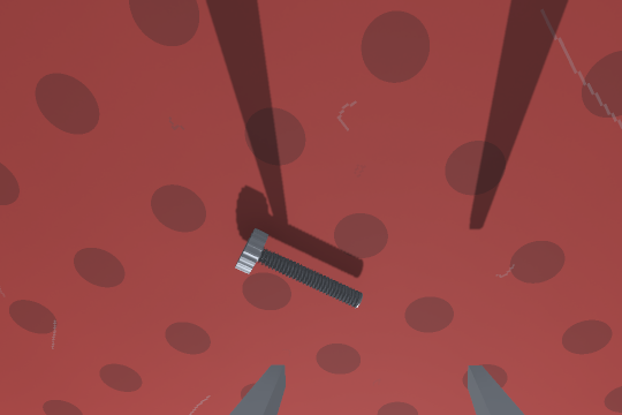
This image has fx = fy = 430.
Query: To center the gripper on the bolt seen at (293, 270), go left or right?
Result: left
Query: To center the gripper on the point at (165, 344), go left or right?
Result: left
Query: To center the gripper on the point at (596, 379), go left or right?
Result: right
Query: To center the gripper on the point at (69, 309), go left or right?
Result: left
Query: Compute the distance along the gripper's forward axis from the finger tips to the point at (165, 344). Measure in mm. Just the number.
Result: 38
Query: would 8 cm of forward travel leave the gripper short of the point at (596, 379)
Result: no
